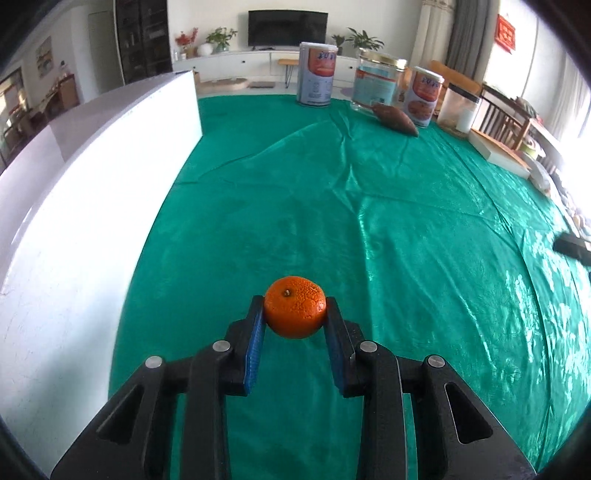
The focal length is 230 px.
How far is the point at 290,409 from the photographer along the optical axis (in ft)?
0.347

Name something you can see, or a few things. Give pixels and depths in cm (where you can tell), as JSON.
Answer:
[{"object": "big white box", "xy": [92, 222]}, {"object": "green-clothed bench", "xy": [369, 222], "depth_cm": 19.4}, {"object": "small round orange mandarin", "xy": [294, 307], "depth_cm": 10.2}]

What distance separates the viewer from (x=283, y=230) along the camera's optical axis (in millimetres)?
182

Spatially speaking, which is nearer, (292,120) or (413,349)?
(413,349)

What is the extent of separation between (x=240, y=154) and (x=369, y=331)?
0.223m

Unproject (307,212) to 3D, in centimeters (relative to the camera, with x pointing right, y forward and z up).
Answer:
(1.2, 19.5, 2.7)

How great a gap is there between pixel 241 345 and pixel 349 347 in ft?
0.131

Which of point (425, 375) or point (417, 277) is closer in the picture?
point (425, 375)

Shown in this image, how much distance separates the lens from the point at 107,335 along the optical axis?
107 mm

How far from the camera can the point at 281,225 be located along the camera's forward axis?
185mm

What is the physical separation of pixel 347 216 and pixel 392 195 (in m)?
0.066

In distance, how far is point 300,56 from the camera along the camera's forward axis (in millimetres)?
291

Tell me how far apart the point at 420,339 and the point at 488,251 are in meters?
0.149

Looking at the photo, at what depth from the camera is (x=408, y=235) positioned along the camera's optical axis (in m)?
0.188

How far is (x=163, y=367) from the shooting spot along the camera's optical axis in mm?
61

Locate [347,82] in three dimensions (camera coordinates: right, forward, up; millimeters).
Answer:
(653, 2191, 1951)

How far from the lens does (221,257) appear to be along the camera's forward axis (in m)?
0.164
